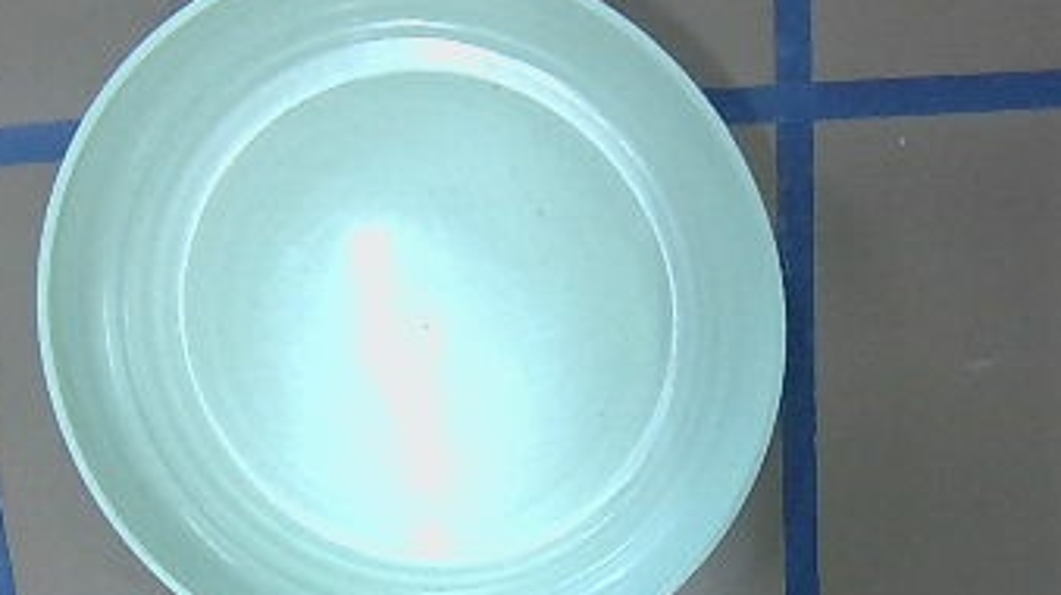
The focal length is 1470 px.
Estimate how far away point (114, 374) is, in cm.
39.3
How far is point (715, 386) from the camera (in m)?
0.393
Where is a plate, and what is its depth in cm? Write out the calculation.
Location: (411, 280)
Endpoints: (39, 314), (784, 314)
Apparent span = 784 - 39 = 745 px
True span ~ 19.4 cm
Distance = focal length * true span / apparent span = 1470 * 19.4 / 745 = 38.3 cm
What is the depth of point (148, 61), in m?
0.364
